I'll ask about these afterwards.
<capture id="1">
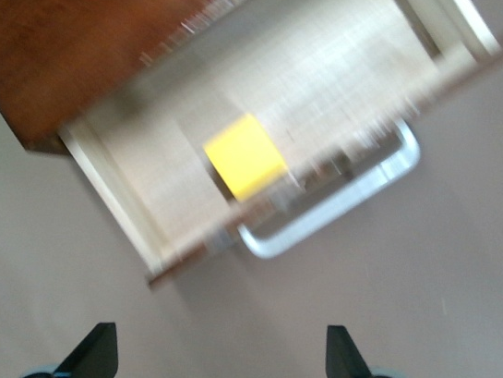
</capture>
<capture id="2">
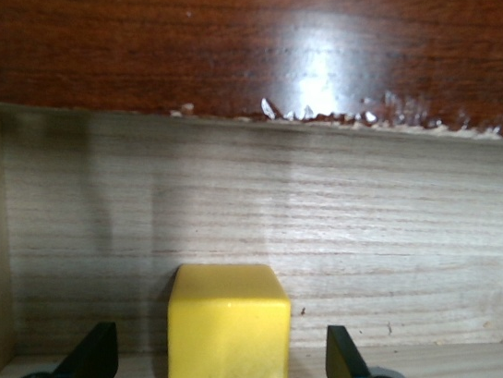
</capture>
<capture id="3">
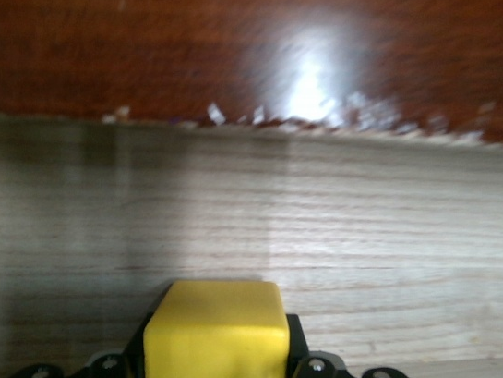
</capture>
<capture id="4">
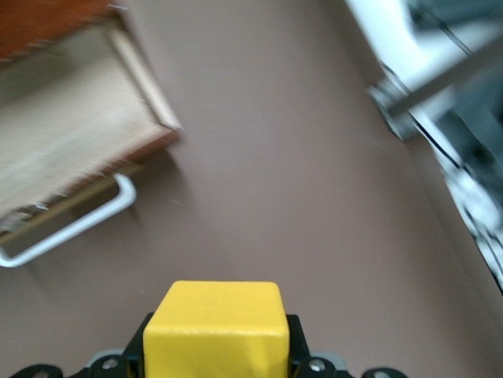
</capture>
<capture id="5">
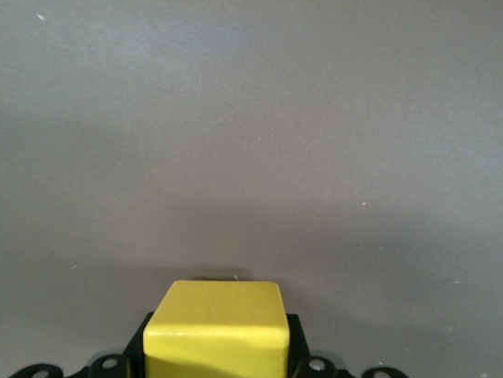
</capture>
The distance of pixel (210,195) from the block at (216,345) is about 0.08 metres.
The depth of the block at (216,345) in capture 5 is 0.12 metres.
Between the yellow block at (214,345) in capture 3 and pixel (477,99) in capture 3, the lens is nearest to pixel (477,99) in capture 3.
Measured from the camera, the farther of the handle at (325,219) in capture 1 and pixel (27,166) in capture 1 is pixel (27,166) in capture 1.
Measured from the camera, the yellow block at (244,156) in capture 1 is 0.29 metres away.
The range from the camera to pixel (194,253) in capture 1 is 0.27 metres.
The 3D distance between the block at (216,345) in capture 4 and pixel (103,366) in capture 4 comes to 0.04 metres.
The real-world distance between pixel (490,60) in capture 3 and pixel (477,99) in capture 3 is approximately 0.01 metres.
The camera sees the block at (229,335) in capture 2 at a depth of 0.14 metres.
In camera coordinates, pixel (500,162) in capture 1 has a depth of 0.43 metres.
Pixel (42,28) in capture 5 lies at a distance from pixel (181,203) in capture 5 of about 0.10 metres.
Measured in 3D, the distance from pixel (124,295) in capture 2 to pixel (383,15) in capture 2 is 0.16 metres.
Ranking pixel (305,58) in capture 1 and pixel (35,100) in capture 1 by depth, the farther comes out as pixel (305,58) in capture 1.
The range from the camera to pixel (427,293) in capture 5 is 0.19 metres.
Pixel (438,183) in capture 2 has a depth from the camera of 0.20 metres.
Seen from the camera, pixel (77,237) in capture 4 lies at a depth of 0.53 metres.
